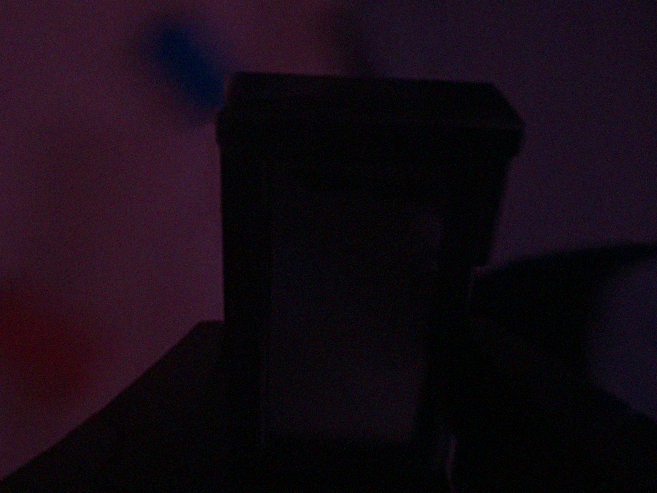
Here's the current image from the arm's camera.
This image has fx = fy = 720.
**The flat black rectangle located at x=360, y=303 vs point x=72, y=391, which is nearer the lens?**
the flat black rectangle located at x=360, y=303

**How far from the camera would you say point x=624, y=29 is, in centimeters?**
330.6 cm

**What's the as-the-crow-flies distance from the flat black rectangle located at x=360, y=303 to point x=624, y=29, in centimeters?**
361.4 cm

